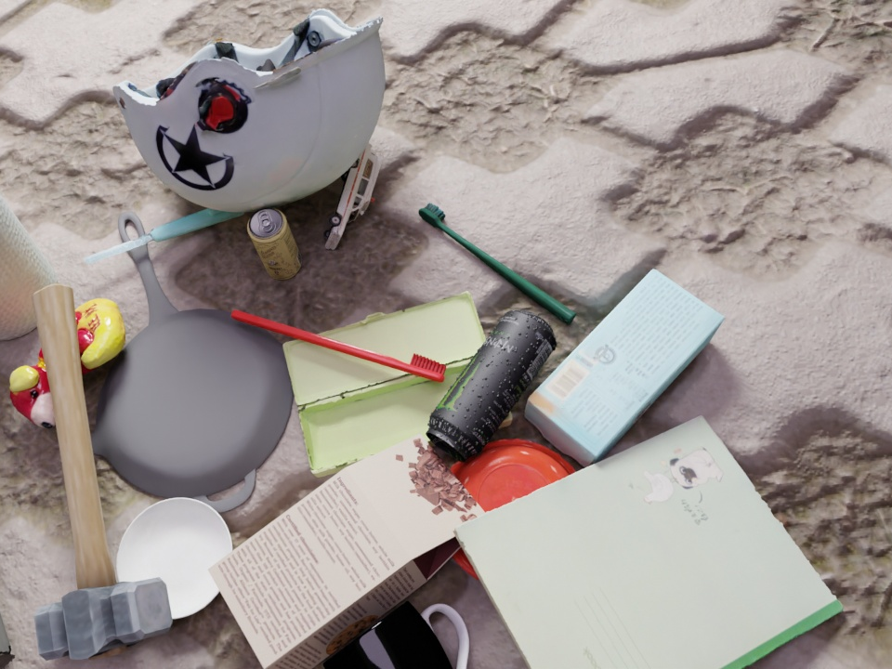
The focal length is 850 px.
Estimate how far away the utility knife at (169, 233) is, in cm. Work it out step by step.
Edges: (84, 261), (231, 212)
Physical span parallel to the image plane ≈ 16.1 cm
Span in the image = √((231 - 84)² + (261 - 212)²) = 155 px
Distance = focal length · physical span / span in the image = 850 · 16.1 / 155 = 88.3 cm
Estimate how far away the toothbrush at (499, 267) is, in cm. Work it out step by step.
Edges: (421, 207), (572, 320)
Physical span parallel to the image plane ≈ 18.2 cm
Span in the image = √((572 - 421)² + (320 - 207)²) = 189 px
Distance = focal length · physical span / span in the image = 850 · 18.2 / 189 = 81.9 cm
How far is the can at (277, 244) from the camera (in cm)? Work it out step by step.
Edges: (258, 210), (292, 277)
Physical span parallel to the image plane ≈ 7.4 cm
Span in the image = √((292 - 258)² + (277 - 210)²) = 75 px
Distance = focal length · physical span / span in the image = 850 · 7.4 / 75 = 83.9 cm
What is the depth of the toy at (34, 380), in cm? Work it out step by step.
Edges: (117, 304), (19, 413)
Physical span parallel to the image plane ≈ 14.1 cm
Span in the image = √((117 - 19)² + (413 - 304)²) = 147 px
Distance = focal length · physical span / span in the image = 850 · 14.1 / 147 = 81.5 cm
